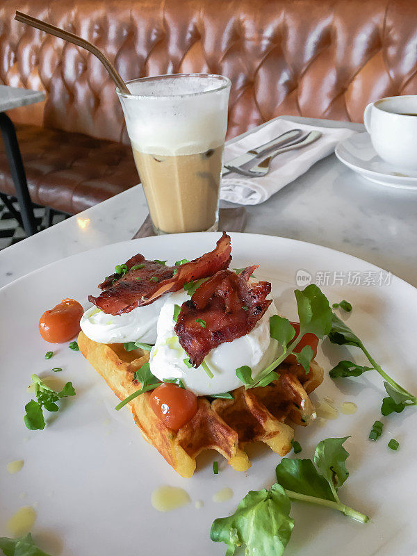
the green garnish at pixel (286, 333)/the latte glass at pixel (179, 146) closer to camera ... green garnish
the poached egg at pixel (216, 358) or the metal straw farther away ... metal straw
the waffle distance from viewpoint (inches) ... 16
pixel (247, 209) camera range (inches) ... 25
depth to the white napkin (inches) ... 27
